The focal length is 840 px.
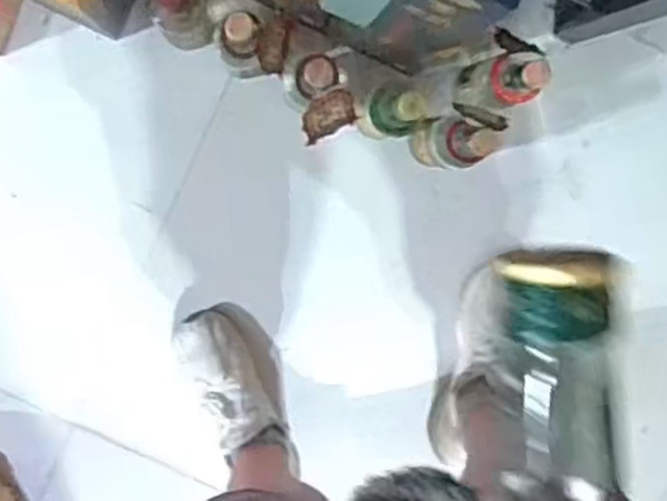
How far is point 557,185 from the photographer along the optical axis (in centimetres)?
118.3

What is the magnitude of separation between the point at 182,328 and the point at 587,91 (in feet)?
2.04

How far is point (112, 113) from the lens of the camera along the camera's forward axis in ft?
3.65

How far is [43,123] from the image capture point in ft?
3.67

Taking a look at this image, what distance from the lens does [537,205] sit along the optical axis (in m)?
1.19

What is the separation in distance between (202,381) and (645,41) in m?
0.74

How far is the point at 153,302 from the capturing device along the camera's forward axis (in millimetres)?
1155

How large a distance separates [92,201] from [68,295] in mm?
140

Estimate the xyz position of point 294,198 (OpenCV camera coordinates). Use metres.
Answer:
(-0.056, -0.072, 1.159)

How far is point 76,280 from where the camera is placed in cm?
115.3

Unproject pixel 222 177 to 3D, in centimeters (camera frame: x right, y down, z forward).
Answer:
(-15.4, -10.0, 114.1)

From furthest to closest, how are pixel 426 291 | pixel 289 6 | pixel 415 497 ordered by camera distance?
pixel 426 291 → pixel 289 6 → pixel 415 497

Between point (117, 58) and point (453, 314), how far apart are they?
0.58m

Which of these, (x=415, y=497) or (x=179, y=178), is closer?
(x=415, y=497)

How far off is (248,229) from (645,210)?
1.752 feet

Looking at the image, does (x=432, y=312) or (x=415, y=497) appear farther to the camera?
(x=432, y=312)

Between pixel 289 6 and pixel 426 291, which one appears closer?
pixel 289 6

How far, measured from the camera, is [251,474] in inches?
40.99

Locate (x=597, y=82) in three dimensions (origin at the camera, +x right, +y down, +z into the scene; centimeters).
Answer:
(34.2, -22.0, 115.2)

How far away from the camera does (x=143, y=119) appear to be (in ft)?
3.67

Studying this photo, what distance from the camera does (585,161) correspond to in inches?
46.11

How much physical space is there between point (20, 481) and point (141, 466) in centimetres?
18.6

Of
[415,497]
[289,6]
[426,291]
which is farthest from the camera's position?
[426,291]
